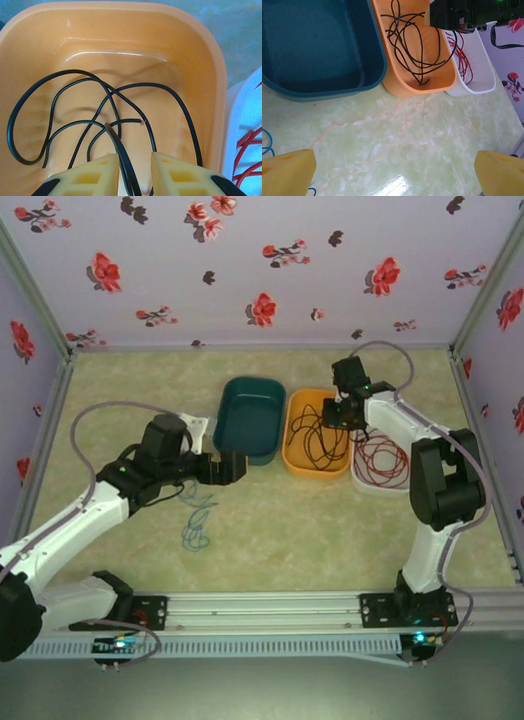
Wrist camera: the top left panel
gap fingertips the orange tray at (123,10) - 4 in
